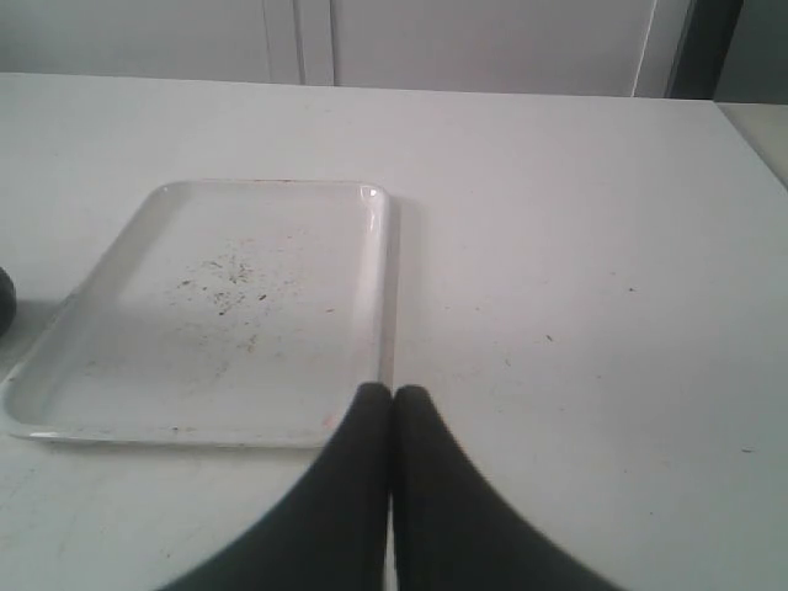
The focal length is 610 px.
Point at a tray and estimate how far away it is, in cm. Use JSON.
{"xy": [223, 326], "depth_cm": 37.4}
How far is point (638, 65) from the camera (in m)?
1.104
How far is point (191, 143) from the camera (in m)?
0.590
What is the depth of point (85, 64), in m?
1.232
